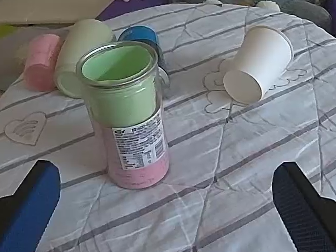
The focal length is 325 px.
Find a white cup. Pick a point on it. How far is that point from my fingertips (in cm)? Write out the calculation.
Where the fingertips would meet: pixel (168, 170), depth ≈ 12.9 cm
White cup: pixel (257, 63), depth ≈ 36.9 cm
Ahead = object depth - fingertip depth = 36.9 - 12.9 = 24.0 cm
Right of the fingertips ≈ 10.7 cm
Down from the fingertips ≈ -5.7 cm
Distance = √(ahead² + right² + down²) = √(24.0² + 10.7² + (-5.7)²) = 26.9 cm
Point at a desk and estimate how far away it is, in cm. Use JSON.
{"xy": [227, 168], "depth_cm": 31.1}
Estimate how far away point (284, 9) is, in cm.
99.3
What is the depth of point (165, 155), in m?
0.309
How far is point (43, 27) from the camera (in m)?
1.360
